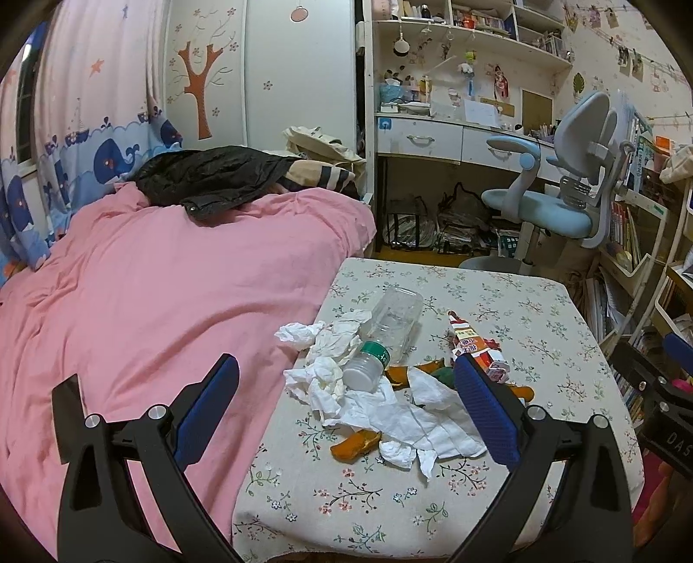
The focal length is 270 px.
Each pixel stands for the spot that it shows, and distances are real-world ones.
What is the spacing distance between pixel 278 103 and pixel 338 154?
472 mm

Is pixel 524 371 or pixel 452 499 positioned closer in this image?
pixel 452 499

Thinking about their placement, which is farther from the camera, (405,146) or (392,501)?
(405,146)

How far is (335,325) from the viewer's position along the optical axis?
30.2 cm

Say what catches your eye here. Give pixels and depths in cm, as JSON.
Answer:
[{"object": "pink bed", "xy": [152, 303], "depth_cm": 30.6}]

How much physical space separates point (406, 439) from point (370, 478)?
0.165 ft

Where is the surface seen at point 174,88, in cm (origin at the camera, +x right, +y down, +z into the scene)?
(-99.5, -113.5, 101.0)

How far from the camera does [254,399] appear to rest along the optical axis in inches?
10.30

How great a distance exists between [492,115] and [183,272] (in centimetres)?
178.6

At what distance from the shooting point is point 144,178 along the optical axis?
869 mm

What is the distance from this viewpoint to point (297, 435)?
234 mm

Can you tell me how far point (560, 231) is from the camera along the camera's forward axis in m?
0.57

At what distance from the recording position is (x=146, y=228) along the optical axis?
0.51m

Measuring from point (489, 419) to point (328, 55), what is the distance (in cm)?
136.9

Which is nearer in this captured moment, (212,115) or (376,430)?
(376,430)

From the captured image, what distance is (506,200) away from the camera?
65.3cm

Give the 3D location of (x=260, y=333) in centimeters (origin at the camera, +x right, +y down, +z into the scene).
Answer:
(-10.4, 6.5, 31.8)

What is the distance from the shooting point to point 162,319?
0.919ft
